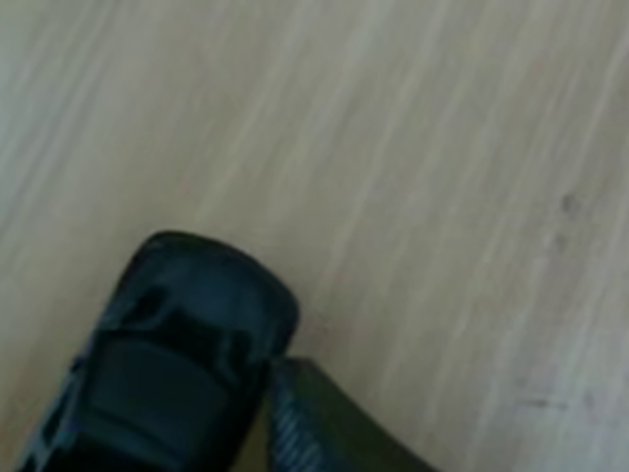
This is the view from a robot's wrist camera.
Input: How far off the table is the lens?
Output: 13.7 cm
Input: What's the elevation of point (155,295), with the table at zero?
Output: 1.5 cm
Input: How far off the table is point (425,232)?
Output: 0.0 cm
